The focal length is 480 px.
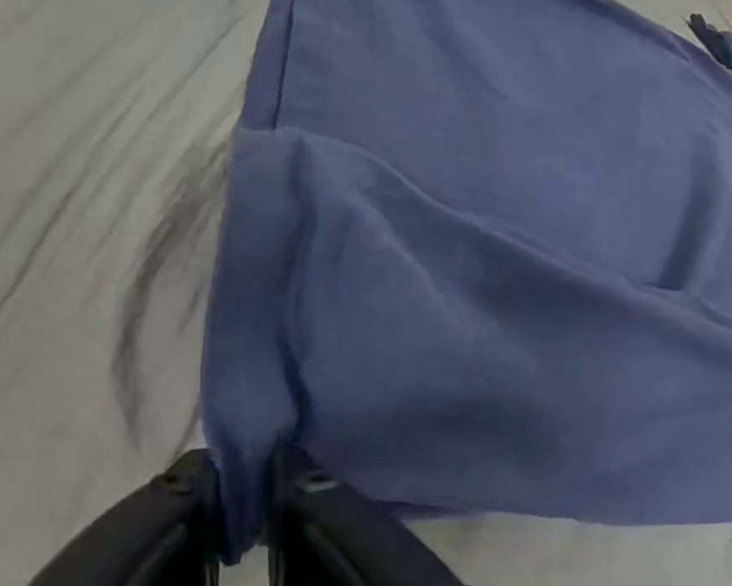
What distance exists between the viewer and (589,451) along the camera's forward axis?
0.546 feet

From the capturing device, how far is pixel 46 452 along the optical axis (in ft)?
0.38

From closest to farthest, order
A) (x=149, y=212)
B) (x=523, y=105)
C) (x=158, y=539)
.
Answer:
(x=158, y=539) → (x=149, y=212) → (x=523, y=105)

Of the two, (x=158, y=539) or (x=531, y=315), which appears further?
(x=531, y=315)

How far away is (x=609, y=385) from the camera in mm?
177

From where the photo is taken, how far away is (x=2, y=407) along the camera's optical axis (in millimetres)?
113

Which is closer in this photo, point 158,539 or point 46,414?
point 158,539

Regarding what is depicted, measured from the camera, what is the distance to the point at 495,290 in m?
0.17

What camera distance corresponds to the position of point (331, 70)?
0.20 metres

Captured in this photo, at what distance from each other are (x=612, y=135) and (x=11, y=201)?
11.63 inches

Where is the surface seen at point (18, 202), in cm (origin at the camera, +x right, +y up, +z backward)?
(-12.2, 3.1, -13.7)

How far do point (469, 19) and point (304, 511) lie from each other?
268 millimetres

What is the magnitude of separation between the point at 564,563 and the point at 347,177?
163mm

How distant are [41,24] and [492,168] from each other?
0.23 meters

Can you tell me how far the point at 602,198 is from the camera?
22.0 centimetres

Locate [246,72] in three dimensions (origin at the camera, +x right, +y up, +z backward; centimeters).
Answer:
(-4.9, 9.7, -19.1)

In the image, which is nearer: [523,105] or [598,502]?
[598,502]

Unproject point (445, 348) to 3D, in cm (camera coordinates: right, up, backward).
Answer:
(2.6, -1.8, -15.7)

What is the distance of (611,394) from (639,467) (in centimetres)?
3.3

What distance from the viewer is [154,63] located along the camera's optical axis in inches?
7.03

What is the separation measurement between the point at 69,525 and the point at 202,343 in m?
0.07

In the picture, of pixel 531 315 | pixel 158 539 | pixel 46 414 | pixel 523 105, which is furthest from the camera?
pixel 523 105

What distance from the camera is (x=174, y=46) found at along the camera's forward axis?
185 mm
